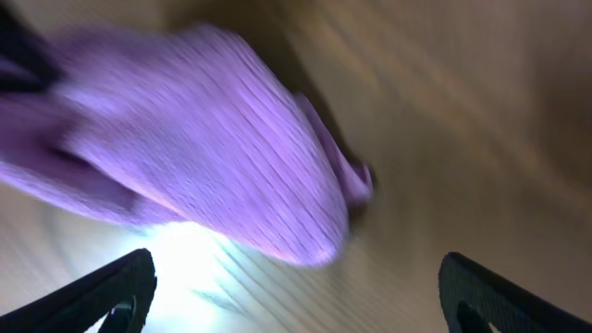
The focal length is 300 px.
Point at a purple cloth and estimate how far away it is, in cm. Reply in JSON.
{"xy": [206, 149], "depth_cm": 18.5}
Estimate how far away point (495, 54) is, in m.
0.190
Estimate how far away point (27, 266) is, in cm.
23.4
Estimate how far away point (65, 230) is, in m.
0.230
